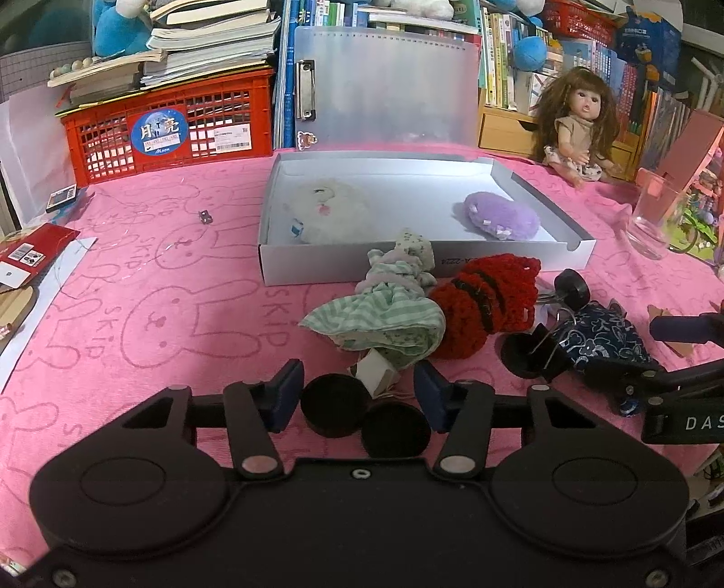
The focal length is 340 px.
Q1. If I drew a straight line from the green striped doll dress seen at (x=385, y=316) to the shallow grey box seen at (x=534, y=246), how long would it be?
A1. About 16.7 cm

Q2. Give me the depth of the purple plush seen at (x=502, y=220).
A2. About 28.9 cm

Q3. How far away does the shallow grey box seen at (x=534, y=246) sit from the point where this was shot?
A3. About 25.3 cm

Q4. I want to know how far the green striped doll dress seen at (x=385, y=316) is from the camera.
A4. About 16.3 cm

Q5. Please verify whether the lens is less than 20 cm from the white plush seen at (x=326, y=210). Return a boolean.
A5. False

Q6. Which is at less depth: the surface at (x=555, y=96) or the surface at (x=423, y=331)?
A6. The surface at (x=423, y=331)

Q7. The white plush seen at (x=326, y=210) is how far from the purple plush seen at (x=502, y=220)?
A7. About 16.1 cm

